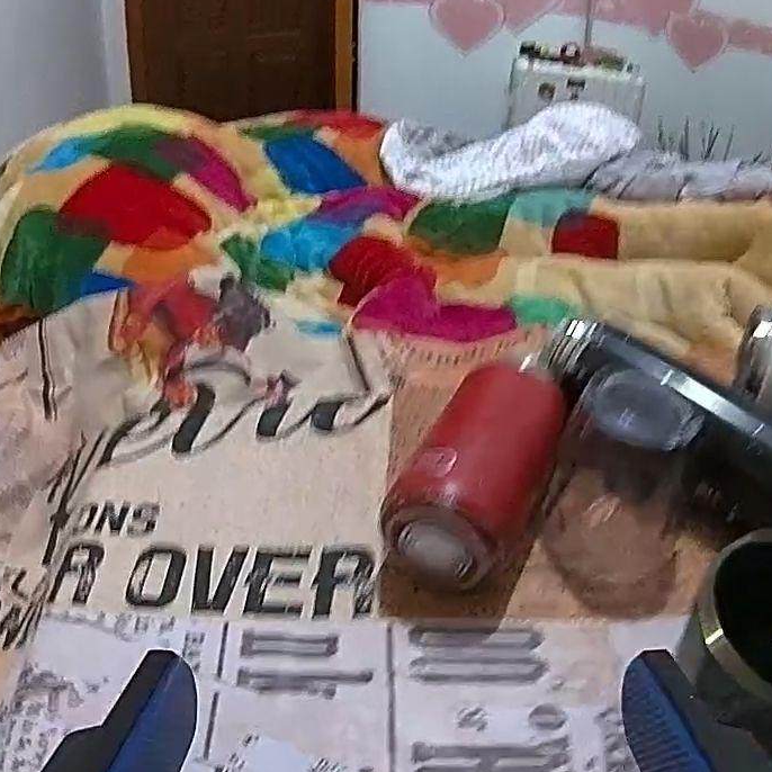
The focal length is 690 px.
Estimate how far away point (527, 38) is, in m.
1.797
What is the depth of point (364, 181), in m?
1.008
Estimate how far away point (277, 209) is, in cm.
88.1
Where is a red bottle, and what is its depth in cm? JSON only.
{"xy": [461, 501], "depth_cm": 27.8}
